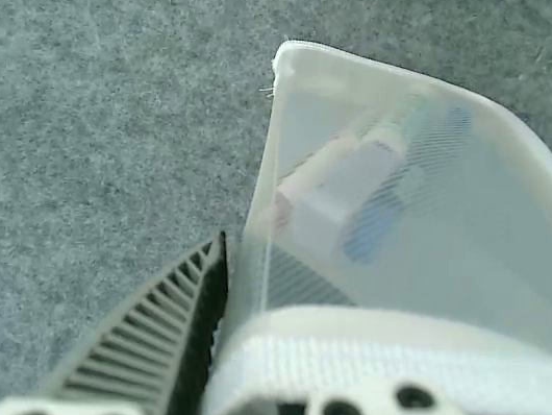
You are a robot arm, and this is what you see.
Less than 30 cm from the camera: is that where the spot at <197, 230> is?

Yes

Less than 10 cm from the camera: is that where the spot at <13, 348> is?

No

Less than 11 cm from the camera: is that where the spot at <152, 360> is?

Yes

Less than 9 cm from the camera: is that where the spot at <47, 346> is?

No

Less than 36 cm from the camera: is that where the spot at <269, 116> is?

Yes

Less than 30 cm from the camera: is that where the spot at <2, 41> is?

Yes

